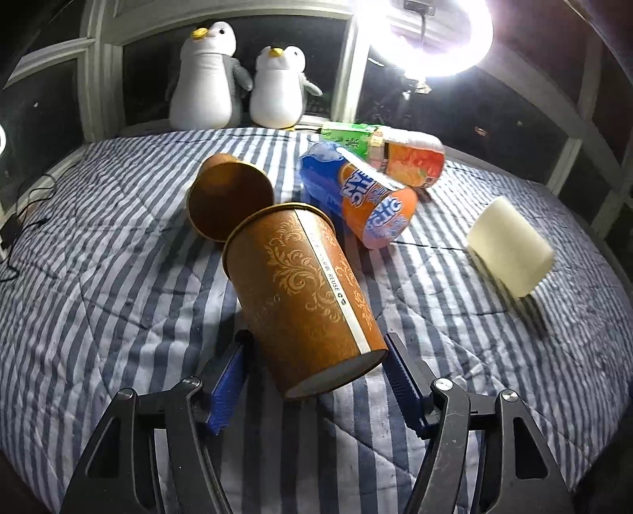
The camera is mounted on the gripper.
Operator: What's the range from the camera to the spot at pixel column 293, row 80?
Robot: 39.9cm.
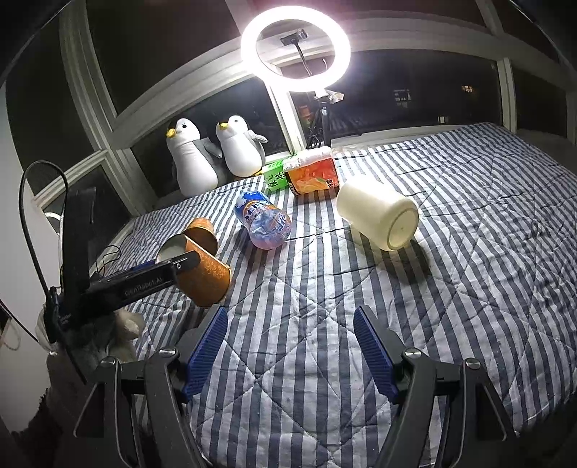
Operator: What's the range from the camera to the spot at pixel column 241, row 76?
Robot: 52.4cm.
